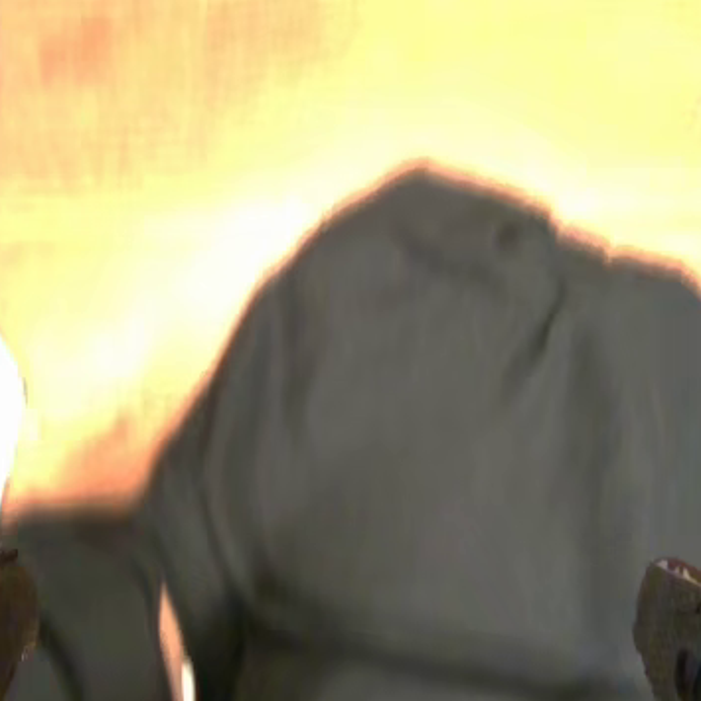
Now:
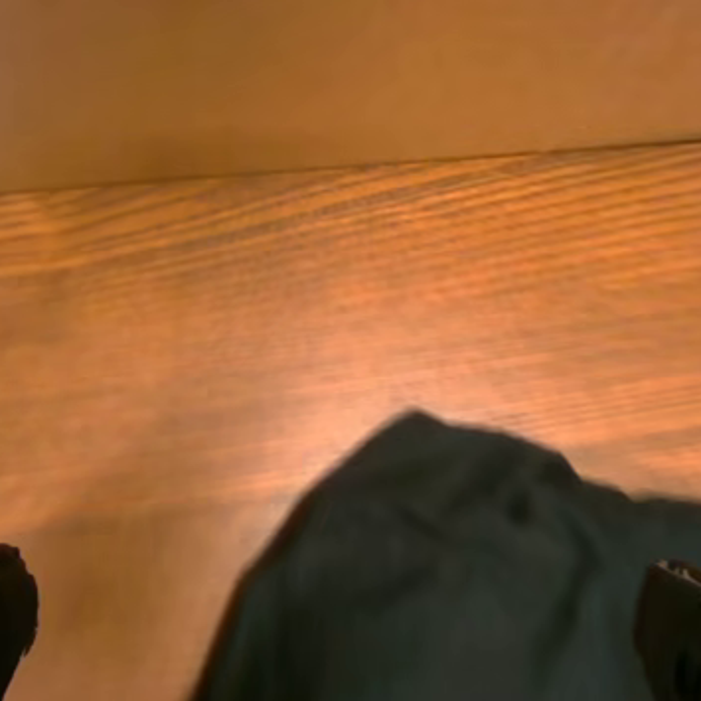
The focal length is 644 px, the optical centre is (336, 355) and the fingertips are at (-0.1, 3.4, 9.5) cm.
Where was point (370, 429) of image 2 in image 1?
[378, 178]
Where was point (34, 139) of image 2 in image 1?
out of view
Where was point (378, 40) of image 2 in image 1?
out of view
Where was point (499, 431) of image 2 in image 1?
[500, 195]
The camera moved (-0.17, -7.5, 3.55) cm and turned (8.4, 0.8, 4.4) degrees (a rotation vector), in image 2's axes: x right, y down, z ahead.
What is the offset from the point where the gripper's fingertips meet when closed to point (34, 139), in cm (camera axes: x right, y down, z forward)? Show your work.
Match in image 1: out of view, so can't triangulate
Estimated depth ≈ 28.0 cm
Right of the camera ≈ -13.3 cm
Down from the camera ≈ -9.5 cm
From the fingertips = (right, down, depth) - fingertips = (-13.3, -9.5, 28.0) - (-0.1, 3.4, 9.5) = (-13.2, -12.9, 18.5) cm
Between the fingers? no
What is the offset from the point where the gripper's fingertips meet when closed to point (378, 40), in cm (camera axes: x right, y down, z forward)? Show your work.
Match in image 1: out of view, so can't triangulate
Estimated depth ≈ 24.7 cm
Right of the camera = (x - centre x) · depth / focal length = (378 - 336) · 24.7 / 644 = 1.6 cm
Down from the camera = (y - centre y) · depth / focal length = (40 - 355) · 24.7 / 644 = -12.1 cm
From the fingertips = (right, down, depth) - fingertips = (1.6, -12.1, 24.7) - (-0.1, 3.4, 9.5) = (1.7, -15.5, 15.2) cm
Between the fingers? no
